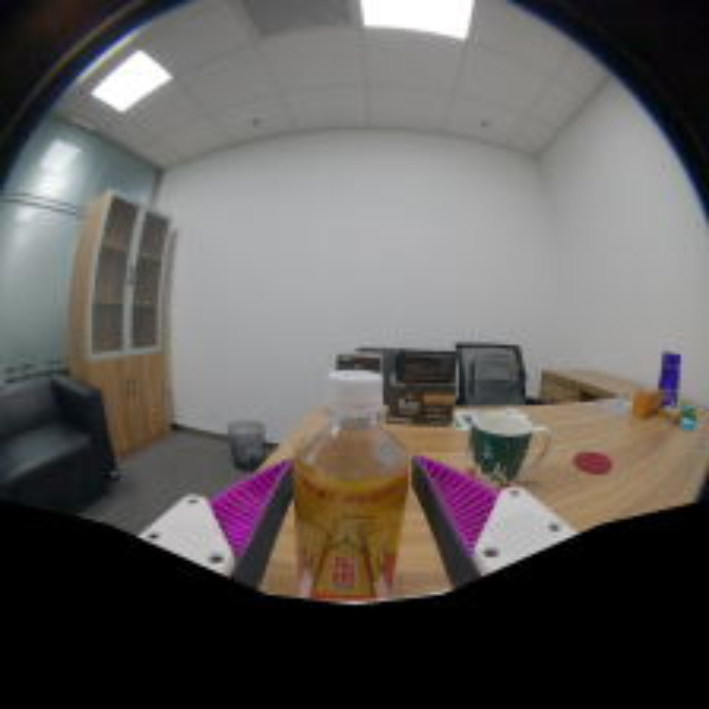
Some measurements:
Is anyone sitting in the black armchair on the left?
No, the armchair is empty.

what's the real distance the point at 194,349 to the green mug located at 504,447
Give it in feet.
About 7.1 ft.

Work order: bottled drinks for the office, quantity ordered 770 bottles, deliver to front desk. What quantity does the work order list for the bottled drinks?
770 bottles

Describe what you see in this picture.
A gripper with purple-ribbed fingers is at a plastic bottle of yellowish drink on a wooden desk, in an office with a mug, boxes, chairs and a tall cabinet.

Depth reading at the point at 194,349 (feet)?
About 6.2 ft from the camera.

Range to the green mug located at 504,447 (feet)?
Estimated at 0.9 ft.

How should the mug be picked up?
By its handle, keeping it upright.

